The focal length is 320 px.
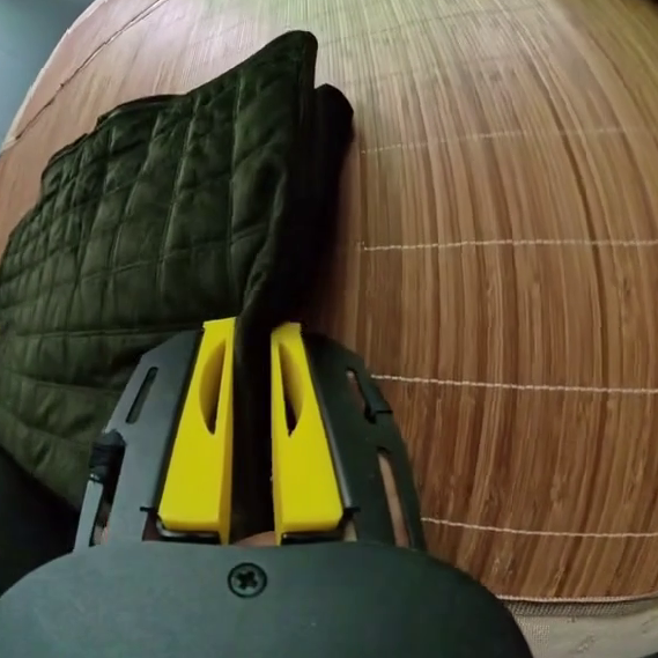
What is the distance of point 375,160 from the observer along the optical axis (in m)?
0.22

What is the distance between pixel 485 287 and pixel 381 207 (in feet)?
0.28

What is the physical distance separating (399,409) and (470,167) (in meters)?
0.16

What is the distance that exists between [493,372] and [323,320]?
0.11 m

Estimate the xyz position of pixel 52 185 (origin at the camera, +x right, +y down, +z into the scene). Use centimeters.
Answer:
(-40.5, -22.8, 33.6)

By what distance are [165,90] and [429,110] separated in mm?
359

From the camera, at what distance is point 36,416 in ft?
0.82

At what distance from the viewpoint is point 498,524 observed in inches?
6.04

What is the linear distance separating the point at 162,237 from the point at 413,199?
0.19 metres

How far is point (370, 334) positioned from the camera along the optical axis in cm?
20.0

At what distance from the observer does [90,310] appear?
0.24m

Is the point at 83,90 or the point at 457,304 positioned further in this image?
the point at 83,90

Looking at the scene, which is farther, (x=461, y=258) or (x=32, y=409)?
(x=32, y=409)

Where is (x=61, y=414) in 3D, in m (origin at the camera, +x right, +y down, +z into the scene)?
(-0.258, 0.086, 0.234)

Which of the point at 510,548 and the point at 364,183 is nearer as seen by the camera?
the point at 510,548

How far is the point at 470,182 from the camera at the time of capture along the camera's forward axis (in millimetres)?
192

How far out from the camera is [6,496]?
12.60 inches

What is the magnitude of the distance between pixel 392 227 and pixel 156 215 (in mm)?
188

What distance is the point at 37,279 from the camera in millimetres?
311

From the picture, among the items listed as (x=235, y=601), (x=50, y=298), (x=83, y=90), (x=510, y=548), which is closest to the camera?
(x=235, y=601)

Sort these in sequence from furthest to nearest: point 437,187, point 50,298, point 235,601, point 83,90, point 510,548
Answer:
1. point 83,90
2. point 50,298
3. point 437,187
4. point 510,548
5. point 235,601

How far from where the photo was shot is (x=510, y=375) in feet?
0.55

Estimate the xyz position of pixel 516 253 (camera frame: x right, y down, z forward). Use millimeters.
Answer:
(114, -44, 177)
